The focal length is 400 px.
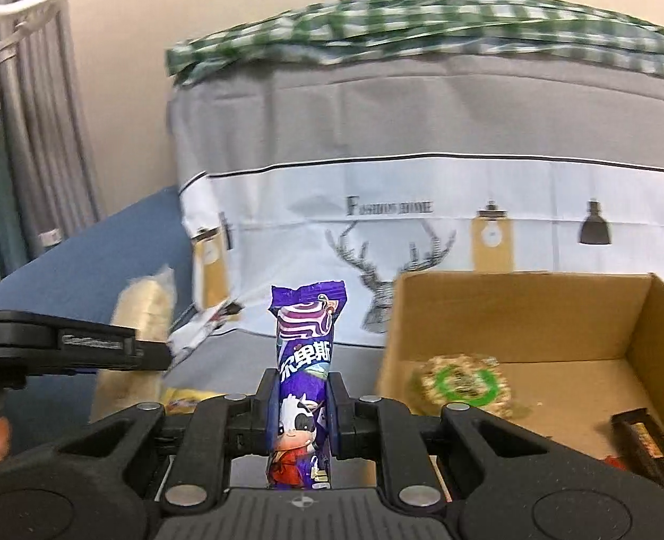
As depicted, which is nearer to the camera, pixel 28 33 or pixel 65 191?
pixel 28 33

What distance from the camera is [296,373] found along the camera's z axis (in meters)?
0.135

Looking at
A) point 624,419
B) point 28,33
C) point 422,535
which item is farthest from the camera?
point 28,33

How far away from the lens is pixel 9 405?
0.239 meters

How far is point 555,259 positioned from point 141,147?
2.967 feet

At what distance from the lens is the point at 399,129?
564mm

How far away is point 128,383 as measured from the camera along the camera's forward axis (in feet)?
0.725

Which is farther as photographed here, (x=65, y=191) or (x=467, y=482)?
(x=65, y=191)

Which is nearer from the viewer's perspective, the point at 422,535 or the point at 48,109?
the point at 422,535

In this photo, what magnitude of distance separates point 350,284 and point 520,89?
406mm

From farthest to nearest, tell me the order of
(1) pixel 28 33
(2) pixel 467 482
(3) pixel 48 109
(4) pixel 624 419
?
1. (3) pixel 48 109
2. (1) pixel 28 33
3. (4) pixel 624 419
4. (2) pixel 467 482

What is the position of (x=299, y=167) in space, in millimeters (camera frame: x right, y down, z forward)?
(-50, -161, 604)

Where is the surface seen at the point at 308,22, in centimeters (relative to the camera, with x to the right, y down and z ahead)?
(-3.1, -39.9, 54.8)

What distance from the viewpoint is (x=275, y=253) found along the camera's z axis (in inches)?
24.69

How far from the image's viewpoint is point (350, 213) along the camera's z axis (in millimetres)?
603

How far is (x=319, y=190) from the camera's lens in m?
0.606

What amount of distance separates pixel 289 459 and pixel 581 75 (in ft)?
2.188

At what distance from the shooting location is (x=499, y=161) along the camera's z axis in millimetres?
535

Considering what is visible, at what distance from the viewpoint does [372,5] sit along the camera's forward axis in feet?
2.071

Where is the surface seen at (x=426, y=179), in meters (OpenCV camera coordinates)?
(0.140, -0.133, 0.563)

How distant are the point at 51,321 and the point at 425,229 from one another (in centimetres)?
51.1

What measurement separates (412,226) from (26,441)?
54.8 cm

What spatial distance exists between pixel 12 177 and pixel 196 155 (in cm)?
44.0
